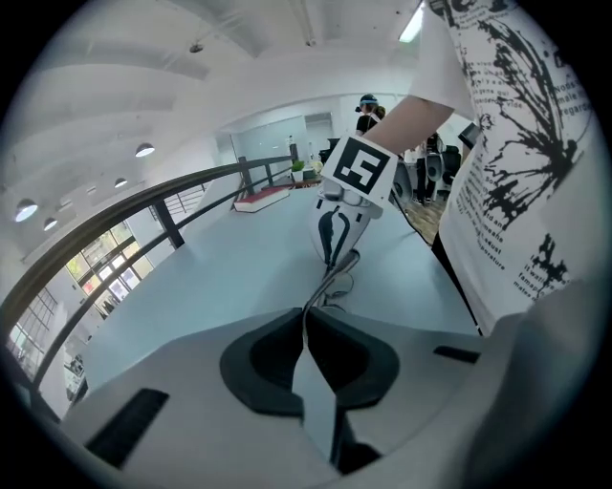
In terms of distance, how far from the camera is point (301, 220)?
20.21 inches

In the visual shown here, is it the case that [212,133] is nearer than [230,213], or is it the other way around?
[230,213]

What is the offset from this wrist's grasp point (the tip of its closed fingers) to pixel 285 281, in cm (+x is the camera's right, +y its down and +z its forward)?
(-4.6, 2.7, 16.1)

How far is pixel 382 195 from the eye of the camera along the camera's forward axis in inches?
6.13

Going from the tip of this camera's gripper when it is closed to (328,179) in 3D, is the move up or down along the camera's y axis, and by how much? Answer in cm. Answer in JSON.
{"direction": "up", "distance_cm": 13.5}

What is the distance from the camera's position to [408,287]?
20.8 centimetres

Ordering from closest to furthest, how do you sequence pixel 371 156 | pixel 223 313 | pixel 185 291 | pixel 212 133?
pixel 371 156 < pixel 223 313 < pixel 185 291 < pixel 212 133

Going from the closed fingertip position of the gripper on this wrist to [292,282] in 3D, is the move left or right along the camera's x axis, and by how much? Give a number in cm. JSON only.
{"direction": "left", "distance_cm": 3.2}

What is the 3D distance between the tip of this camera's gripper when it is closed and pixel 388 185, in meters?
0.151

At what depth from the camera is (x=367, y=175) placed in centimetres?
15.4

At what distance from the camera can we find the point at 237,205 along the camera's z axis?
725 millimetres

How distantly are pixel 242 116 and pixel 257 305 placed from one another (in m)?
4.618

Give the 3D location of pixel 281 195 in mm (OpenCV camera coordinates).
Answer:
(-136, -260, 812)

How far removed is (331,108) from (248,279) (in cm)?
490.4

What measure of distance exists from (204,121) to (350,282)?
521.5cm

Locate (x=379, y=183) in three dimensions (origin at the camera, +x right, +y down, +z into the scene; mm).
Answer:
(87, -66, 152)

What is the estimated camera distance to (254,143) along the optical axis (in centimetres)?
428.8

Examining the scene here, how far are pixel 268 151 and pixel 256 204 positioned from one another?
4847 millimetres

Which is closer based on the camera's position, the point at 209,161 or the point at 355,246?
the point at 355,246

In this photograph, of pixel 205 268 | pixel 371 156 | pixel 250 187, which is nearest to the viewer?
pixel 371 156

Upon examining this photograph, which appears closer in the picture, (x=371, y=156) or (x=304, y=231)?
(x=371, y=156)

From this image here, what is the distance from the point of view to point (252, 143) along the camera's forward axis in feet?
14.044

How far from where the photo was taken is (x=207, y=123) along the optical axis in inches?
115.71

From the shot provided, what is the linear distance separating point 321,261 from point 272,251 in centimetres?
13.6

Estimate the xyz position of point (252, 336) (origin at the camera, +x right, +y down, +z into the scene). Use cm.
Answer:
(-2.7, 5.1, 6.4)

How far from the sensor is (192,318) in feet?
0.679

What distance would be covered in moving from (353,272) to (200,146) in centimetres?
535.7
